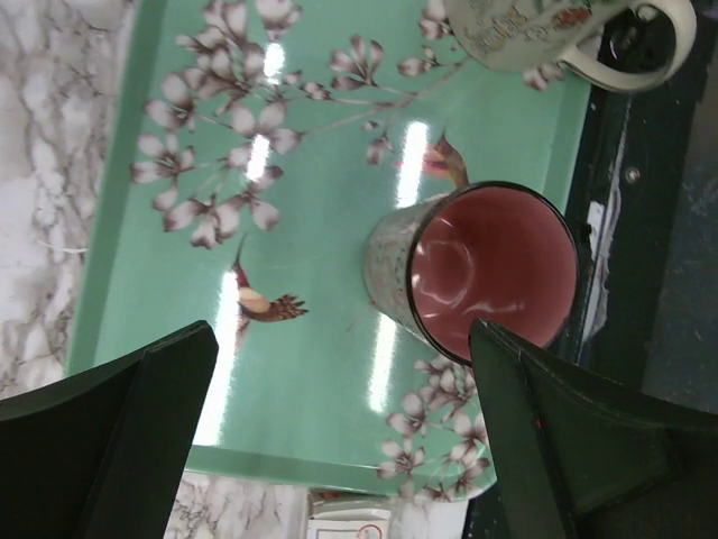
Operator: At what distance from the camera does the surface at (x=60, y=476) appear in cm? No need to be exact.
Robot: I'd say 7 centimeters.
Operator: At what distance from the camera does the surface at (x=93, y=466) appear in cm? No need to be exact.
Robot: I'd say 8 centimeters.
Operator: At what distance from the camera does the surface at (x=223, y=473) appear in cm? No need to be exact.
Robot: I'd say 29 centimeters.
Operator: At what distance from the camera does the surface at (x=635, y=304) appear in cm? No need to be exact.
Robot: I'd say 35 centimeters.
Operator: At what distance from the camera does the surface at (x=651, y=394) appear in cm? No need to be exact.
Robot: I'd say 36 centimeters.
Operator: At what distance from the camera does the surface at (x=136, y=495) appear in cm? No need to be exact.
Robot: I'd say 10 centimeters.
